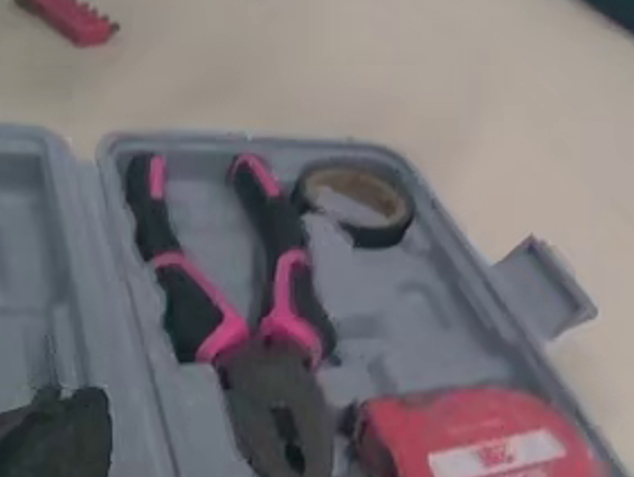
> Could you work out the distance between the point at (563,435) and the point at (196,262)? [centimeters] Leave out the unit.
12.2
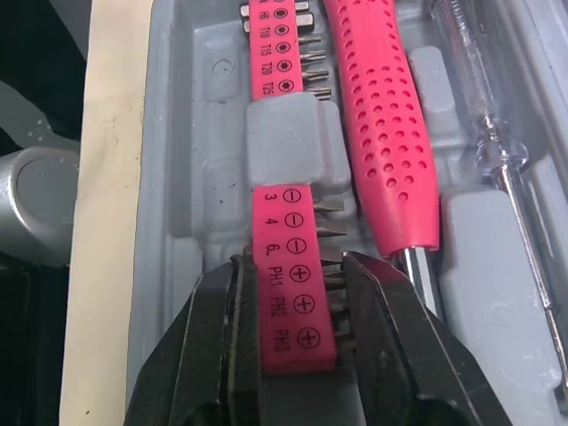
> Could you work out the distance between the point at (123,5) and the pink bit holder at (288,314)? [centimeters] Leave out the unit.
16.1
